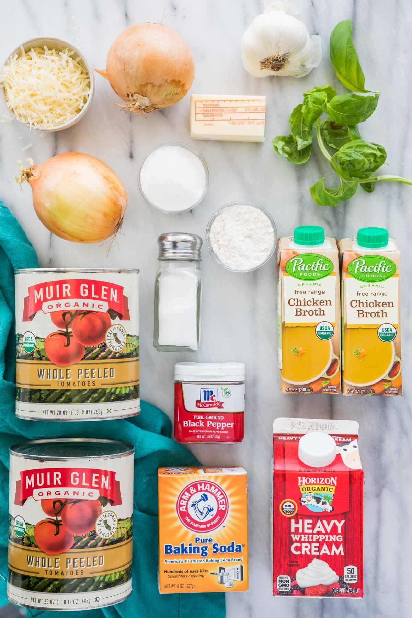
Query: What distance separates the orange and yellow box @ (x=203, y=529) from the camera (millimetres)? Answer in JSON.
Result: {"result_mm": 684}
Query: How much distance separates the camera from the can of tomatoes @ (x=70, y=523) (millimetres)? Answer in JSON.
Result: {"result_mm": 634}
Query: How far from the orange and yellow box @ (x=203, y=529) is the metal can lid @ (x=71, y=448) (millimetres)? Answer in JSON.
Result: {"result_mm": 127}
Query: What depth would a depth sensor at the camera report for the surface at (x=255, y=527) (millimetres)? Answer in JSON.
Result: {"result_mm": 744}
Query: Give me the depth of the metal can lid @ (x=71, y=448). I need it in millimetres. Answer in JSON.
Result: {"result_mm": 674}
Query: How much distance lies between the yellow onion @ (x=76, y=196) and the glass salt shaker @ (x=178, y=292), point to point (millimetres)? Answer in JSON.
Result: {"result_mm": 117}
